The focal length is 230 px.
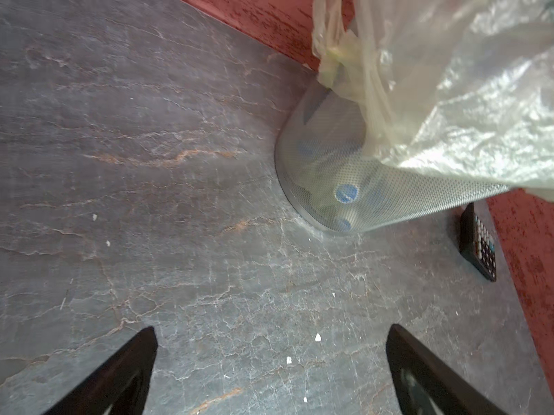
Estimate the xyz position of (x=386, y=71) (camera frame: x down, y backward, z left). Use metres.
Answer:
(-0.073, -0.136, -0.063)

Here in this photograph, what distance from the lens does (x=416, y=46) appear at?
12.6 centimetres

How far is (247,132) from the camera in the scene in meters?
0.360

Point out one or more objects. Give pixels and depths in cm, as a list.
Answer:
- black calculator [479, 244]: 52.5 cm

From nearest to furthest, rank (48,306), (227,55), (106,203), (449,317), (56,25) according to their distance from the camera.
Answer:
1. (48,306)
2. (106,203)
3. (56,25)
4. (227,55)
5. (449,317)

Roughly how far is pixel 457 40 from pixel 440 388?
0.137m

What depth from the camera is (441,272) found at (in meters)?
0.472

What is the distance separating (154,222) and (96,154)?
9.4 cm

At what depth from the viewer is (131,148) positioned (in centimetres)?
27.1

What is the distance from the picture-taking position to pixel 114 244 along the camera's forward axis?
23.4 centimetres

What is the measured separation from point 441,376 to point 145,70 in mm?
400

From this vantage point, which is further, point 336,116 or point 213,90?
point 213,90

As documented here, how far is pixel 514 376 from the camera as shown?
0.470m

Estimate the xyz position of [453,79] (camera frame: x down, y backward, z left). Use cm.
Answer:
(-5.9, -11.7, -8.7)

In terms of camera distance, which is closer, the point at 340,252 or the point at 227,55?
the point at 340,252

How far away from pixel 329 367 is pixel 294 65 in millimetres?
489

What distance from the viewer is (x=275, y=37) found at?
1.515 feet

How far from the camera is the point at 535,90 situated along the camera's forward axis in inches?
4.55
